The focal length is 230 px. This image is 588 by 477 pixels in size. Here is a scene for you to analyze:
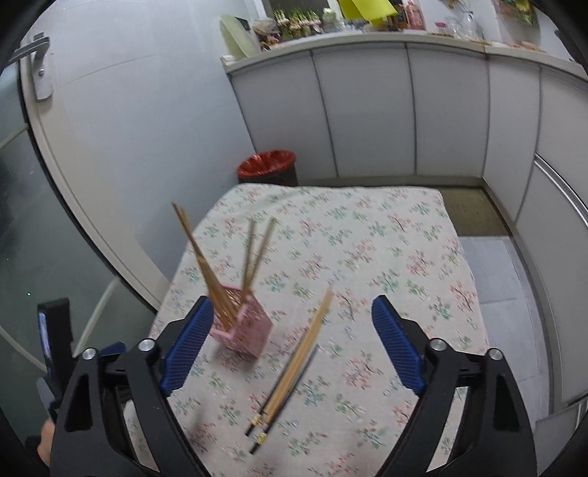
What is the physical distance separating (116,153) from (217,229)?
356 mm

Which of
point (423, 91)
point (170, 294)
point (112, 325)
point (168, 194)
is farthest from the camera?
point (423, 91)

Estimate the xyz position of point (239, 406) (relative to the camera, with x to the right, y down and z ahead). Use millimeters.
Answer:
(-80, 243, 256)

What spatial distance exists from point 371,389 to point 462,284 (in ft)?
0.748

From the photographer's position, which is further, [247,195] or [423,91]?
[423,91]

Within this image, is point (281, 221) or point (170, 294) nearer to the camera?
point (170, 294)

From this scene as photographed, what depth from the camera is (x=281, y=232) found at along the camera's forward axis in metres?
0.514

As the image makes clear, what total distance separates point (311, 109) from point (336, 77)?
0.622 feet

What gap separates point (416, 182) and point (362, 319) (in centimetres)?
93.5

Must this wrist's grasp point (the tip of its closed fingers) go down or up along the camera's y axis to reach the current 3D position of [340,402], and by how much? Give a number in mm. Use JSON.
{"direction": "down", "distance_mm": 177}

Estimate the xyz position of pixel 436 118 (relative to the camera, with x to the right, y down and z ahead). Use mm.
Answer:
(622, -531, 737)

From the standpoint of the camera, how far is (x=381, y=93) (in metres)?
0.747

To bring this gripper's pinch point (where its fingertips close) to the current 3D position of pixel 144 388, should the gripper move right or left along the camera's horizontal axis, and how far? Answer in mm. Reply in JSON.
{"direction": "left", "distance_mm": 47}

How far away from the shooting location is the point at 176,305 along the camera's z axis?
42.2 centimetres

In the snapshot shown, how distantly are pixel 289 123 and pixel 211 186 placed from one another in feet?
1.531

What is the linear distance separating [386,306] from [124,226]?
463mm

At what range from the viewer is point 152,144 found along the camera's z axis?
530 mm

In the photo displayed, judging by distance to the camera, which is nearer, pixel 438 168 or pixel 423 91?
pixel 423 91

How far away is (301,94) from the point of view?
0.837 metres

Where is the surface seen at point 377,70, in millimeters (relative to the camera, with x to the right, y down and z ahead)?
(339, -686, 678)

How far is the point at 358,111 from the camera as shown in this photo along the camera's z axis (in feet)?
2.738

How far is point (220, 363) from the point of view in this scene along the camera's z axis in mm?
317

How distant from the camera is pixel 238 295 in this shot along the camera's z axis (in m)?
0.311

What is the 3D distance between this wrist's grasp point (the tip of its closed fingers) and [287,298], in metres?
0.265

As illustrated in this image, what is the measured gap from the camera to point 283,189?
623 millimetres

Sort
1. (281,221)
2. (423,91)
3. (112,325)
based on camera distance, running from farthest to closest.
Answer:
(423,91), (281,221), (112,325)

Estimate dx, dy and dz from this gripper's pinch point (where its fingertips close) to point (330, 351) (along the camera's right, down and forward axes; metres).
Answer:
(0.052, 0.126, 0.169)
